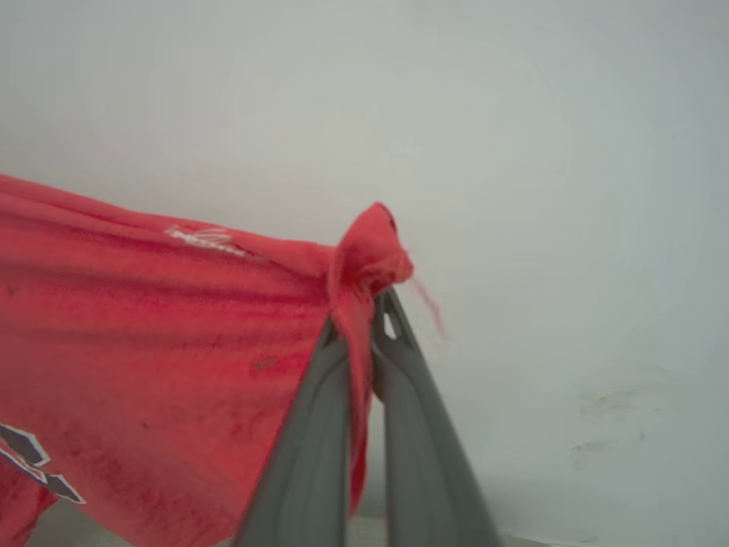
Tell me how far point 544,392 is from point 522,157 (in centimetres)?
27.7

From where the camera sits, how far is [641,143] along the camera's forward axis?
278 mm

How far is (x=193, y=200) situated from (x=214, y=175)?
30mm

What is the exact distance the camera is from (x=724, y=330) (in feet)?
1.23

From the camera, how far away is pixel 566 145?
11.02 inches

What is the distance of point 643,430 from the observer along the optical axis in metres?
0.45

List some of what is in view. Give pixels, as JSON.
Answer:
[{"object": "red garment", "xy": [70, 319]}]

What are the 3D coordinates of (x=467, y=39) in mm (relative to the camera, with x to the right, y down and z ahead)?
(69, -156, 243)

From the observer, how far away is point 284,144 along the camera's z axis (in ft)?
0.92

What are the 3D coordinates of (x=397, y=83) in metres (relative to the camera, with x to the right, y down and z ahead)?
(0.023, -0.134, 0.258)

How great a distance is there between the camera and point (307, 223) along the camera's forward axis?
315mm

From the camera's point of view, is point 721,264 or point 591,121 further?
point 721,264

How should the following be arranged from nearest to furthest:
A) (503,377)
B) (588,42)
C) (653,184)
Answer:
(588,42)
(653,184)
(503,377)

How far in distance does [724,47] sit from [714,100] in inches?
1.42

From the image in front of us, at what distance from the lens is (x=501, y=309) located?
0.36 meters

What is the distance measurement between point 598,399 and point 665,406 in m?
0.09

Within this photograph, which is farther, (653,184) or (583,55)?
(653,184)

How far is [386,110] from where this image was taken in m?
0.27
